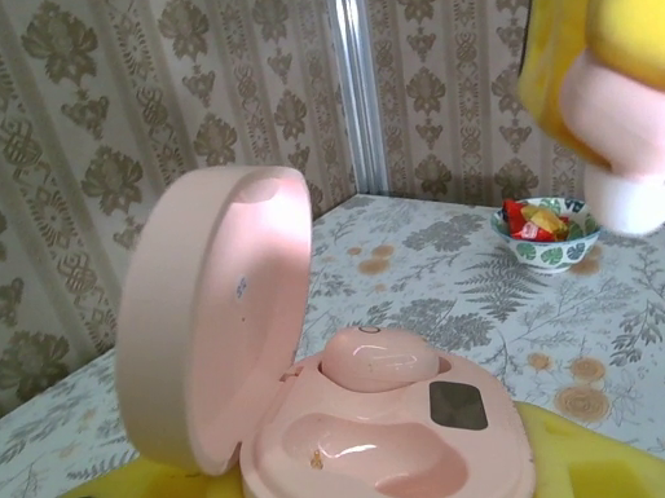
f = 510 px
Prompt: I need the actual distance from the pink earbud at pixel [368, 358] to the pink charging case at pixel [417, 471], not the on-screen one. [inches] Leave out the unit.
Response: 0.9

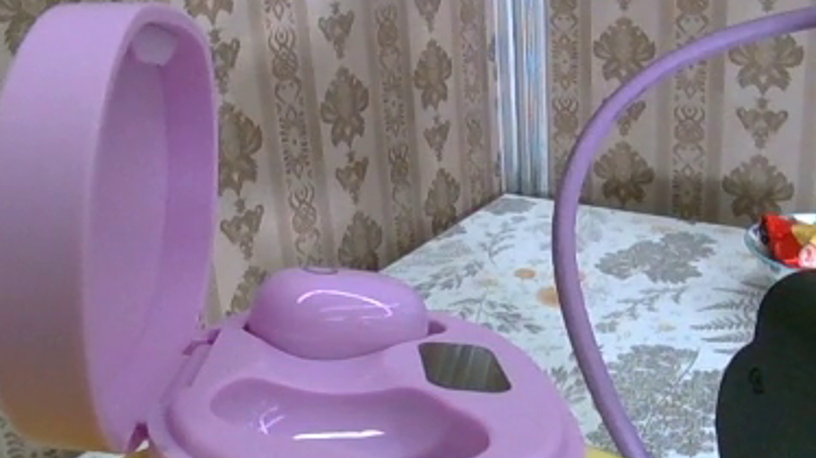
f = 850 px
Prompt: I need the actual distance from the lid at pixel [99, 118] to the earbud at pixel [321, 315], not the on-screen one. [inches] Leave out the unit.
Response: 1.5

